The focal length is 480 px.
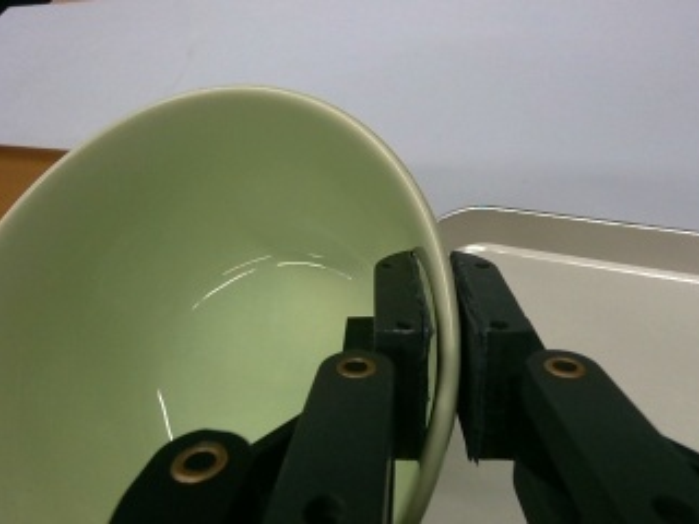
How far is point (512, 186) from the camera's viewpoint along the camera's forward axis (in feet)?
0.724

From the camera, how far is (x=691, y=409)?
0.488ft

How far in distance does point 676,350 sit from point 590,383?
0.128m

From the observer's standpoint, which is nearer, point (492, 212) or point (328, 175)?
point (328, 175)

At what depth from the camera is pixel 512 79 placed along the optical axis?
0.259m

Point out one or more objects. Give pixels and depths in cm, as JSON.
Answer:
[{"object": "white dish", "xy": [682, 328], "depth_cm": 16.2}, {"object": "green bowl", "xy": [199, 317], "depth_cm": 18.0}]

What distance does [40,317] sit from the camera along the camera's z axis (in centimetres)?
15.8

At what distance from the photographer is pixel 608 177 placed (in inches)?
8.10

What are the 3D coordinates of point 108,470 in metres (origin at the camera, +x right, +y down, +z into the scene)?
(-0.075, 0.065, 0.153)

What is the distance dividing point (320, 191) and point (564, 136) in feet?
0.474

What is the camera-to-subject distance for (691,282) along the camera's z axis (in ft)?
0.552

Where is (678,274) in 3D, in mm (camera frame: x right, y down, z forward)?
(126, 5, 171)

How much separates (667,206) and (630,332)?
6.2 cm

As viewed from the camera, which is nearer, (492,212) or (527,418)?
(527,418)

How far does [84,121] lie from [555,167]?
360 mm

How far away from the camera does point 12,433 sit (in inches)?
5.42

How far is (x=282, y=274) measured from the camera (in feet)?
0.579

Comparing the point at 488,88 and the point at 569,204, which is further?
the point at 488,88
